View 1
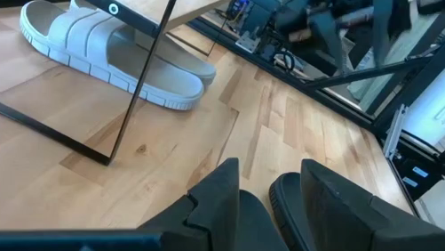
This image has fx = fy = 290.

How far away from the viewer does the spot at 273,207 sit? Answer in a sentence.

The spot at 273,207 is at a depth of 35.3cm.

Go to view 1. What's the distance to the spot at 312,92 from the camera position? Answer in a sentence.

The distance between the camera and the spot at 312,92 comes out to 75.2cm.

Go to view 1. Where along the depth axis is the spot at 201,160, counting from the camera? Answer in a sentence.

From where the picture was taken, the spot at 201,160 is about 36.4cm away.

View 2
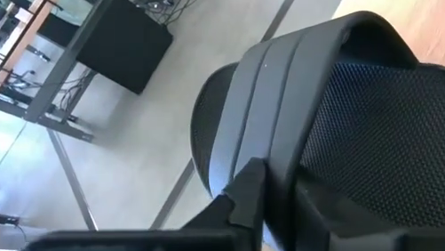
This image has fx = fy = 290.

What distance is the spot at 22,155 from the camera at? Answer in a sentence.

The distance between the lens and the spot at 22,155 is 393.0cm.

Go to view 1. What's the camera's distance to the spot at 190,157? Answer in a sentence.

From where the picture was taken, the spot at 190,157 is about 36.2cm away.

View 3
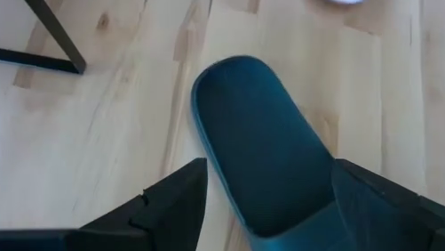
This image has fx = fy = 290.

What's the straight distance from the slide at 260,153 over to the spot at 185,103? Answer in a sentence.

distance from the slide at 260,153 to the spot at 185,103 is roughly 7.4cm

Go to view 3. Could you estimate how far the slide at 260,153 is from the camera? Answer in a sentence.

The estimated depth of the slide at 260,153 from the camera is 21.1cm.

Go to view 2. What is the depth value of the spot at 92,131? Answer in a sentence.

From the lens, the spot at 92,131 is about 284.5cm away.

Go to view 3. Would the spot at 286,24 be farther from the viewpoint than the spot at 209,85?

Yes

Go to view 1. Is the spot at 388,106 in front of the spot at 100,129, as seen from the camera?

No

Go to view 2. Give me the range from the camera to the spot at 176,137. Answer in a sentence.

The picture puts the spot at 176,137 at a depth of 196.7cm.

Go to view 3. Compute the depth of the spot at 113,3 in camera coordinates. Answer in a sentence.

The spot at 113,3 has a depth from the camera of 24.9cm.

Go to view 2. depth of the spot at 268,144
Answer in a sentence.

The camera sees the spot at 268,144 at a depth of 10.0cm.

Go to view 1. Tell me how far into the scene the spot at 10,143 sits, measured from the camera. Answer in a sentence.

The spot at 10,143 is at a depth of 27.0cm.

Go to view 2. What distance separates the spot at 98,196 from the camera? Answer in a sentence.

The camera is separated from the spot at 98,196 by 231.7cm.

